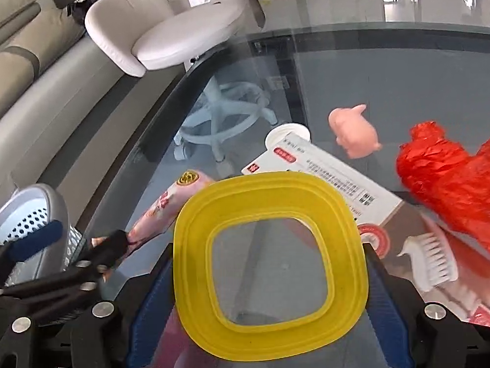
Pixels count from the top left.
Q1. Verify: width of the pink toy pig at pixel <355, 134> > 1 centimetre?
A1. yes

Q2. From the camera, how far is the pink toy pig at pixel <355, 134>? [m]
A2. 0.23 metres

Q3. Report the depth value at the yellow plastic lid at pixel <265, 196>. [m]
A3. 0.12 metres

